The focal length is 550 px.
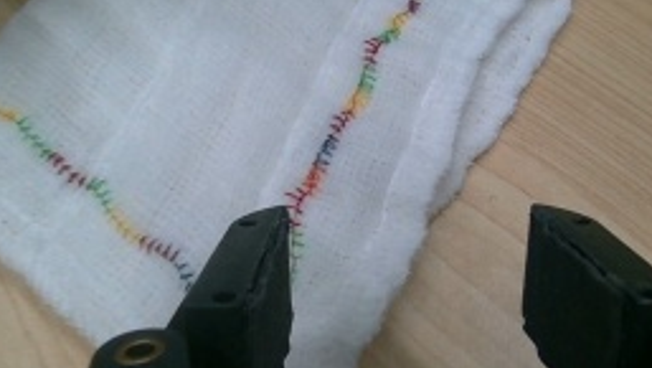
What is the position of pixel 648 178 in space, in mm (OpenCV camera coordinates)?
(96, -2, 157)

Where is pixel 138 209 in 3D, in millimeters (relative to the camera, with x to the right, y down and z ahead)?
(-48, 7, 145)

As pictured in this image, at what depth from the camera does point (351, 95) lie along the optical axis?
0.525ft

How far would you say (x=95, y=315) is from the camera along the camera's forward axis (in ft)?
0.445

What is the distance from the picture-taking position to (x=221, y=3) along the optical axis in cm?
17.4

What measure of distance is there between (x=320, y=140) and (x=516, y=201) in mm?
58

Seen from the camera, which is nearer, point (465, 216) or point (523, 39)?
point (465, 216)

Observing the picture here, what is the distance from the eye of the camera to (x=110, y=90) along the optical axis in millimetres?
163

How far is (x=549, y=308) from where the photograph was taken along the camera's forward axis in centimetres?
8.3

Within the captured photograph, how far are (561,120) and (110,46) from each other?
5.46 inches

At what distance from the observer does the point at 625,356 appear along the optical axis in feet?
0.209

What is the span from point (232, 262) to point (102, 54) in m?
0.112

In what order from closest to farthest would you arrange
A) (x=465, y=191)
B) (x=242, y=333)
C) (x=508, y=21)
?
(x=242, y=333), (x=465, y=191), (x=508, y=21)

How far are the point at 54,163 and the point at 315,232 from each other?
2.91 inches

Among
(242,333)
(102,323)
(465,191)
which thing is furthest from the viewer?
(465,191)

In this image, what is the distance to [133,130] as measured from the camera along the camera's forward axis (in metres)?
0.156

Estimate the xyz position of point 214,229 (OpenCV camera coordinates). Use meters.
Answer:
(-0.027, 0.011, 0.135)

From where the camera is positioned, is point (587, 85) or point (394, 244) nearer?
point (394, 244)

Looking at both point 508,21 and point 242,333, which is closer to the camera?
point 242,333

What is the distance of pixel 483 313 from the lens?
0.139 metres

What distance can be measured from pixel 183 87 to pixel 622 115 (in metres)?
0.134

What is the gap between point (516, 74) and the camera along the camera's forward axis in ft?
0.578

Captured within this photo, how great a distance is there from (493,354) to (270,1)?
0.403ft
